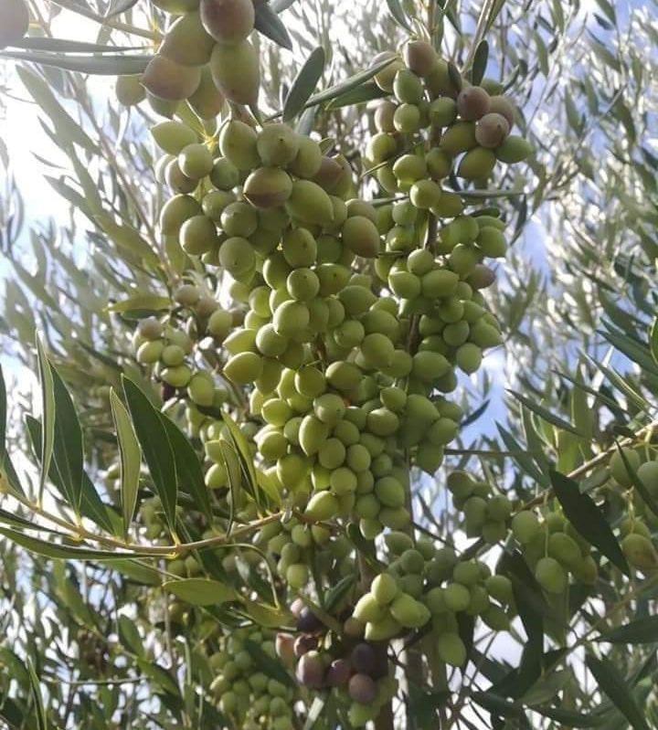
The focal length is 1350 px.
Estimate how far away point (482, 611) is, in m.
0.66
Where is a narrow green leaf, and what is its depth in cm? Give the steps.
Location: (46, 413)
Endpoints: (38, 336), (42, 499)
Apparent size = √((42 − 38)² + (499 − 336)²) = 163 px
Physical size ≈ 6.5 cm
Depth = focal length × physical size / apparent size = 1350 × 6.5 / 163 = 53.8 cm
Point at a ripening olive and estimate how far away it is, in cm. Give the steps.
Location: (237, 72)
Endpoints: (228, 46), (249, 105)
Apparent size = √((249 − 228)² + (105 − 46)²) = 63 px
Physical size ≈ 2.5 cm
Depth = focal length × physical size / apparent size = 1350 × 2.5 / 63 = 53.6 cm
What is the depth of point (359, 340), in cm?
63.2
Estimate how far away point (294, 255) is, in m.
0.59
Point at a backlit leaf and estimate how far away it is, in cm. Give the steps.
Location: (588, 519)
Endpoints: (551, 470), (629, 573)
Apparent size = √((629 − 551)² + (573 − 470)²) = 129 px
Physical size ≈ 5.7 cm
Depth = focal length × physical size / apparent size = 1350 × 5.7 / 129 = 59.7 cm
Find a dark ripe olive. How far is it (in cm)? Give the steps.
Location: (170, 79)
Endpoints: (143, 75), (198, 83)
Apparent size = √((198 − 143)² + (83 − 75)²) = 56 px
Physical size ≈ 2.2 cm
Depth = focal length × physical size / apparent size = 1350 × 2.2 / 56 = 53.0 cm
